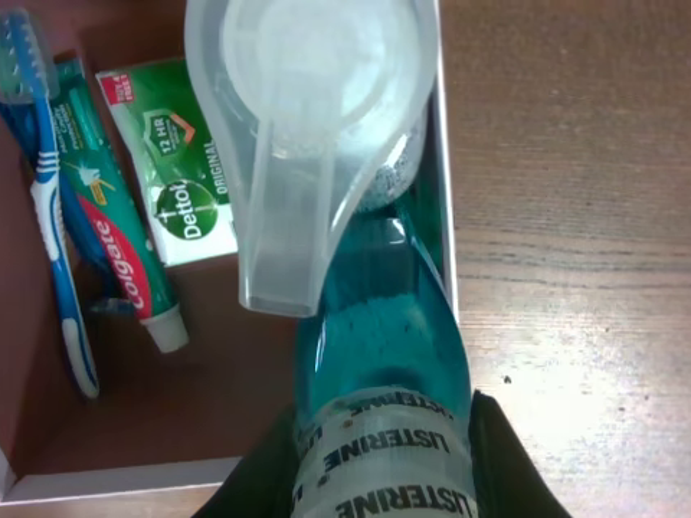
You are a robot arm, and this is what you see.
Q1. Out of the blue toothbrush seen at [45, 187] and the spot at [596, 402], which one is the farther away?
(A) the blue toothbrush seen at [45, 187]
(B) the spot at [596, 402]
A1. (B) the spot at [596, 402]

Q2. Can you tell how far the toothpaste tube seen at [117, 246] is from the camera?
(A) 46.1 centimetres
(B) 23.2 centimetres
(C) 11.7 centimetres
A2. (B) 23.2 centimetres

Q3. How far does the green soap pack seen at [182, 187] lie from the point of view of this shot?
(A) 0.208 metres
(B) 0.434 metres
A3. (A) 0.208 metres

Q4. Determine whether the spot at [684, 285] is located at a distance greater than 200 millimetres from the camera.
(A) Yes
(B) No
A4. (A) Yes

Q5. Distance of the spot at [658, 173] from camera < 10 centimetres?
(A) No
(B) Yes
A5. (A) No

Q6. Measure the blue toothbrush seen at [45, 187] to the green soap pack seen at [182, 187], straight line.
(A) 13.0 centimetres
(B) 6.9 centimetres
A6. (B) 6.9 centimetres

